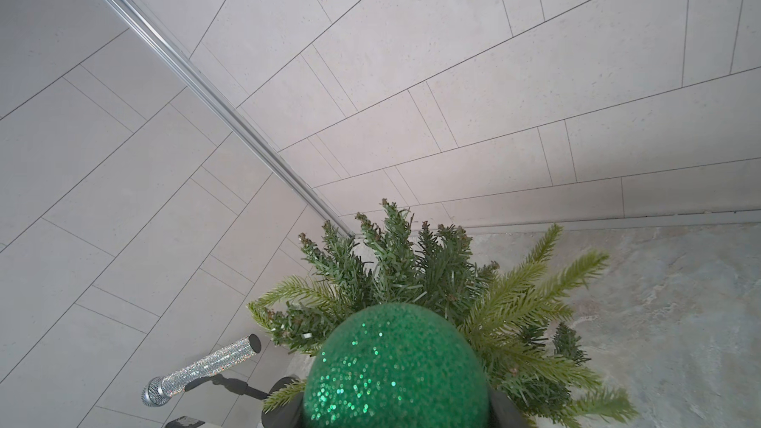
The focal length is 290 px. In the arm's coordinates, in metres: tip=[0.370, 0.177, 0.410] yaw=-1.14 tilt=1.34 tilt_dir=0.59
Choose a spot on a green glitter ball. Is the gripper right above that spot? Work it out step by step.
Green glitter ball: at (397, 399)
Spot straight below the gripper: (396, 403)
Gap right in the image ≈ 0.016 m
Gap up in the image ≈ -0.009 m
Image right, in the arm's axes = (cos(yaw), sin(yaw)) = (cos(-1.14), sin(-1.14)) = (0.418, -0.909)
Image up, in the arm's axes = (-sin(yaw), cos(yaw)) = (0.909, 0.418)
Move = gap right × image right + gap up × image up = 0.016 × (0.418, -0.909) + (-0.009) × (0.909, 0.418) = (-0.001, -0.018) m
Target = tip + move = (0.370, 0.177) + (-0.001, -0.018) = (0.369, 0.159) m
Distance to move = √((-0.001)² + (-0.018)²) = 0.018 m
Lined up (within 0.02 m)? 0.018 < 0.02, so yes
